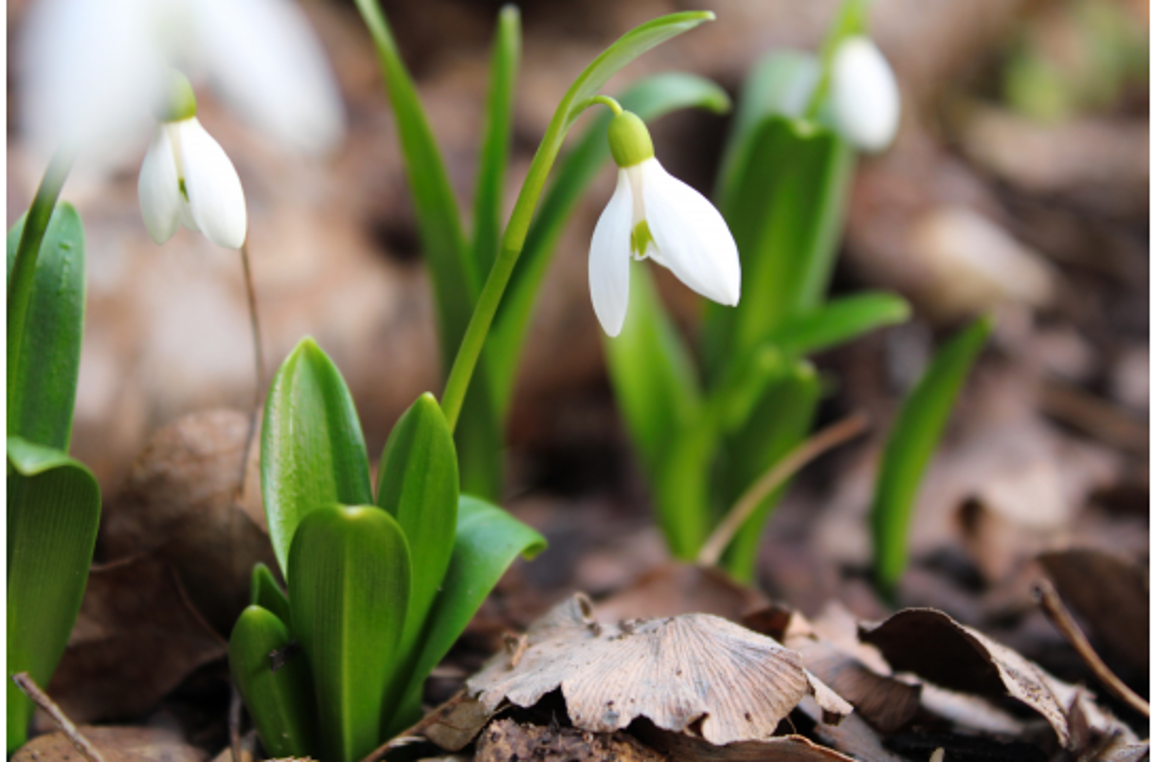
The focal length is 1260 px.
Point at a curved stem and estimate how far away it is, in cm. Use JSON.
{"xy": [30, 261], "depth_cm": 16.4}
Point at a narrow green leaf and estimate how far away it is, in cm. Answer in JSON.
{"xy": [536, 187], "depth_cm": 16.2}
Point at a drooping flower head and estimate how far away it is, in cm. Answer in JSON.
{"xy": [657, 229], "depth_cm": 15.7}
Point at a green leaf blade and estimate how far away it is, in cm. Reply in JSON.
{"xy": [45, 564], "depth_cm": 17.3}
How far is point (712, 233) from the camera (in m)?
0.156
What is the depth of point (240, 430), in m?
0.204
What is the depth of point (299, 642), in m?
0.172
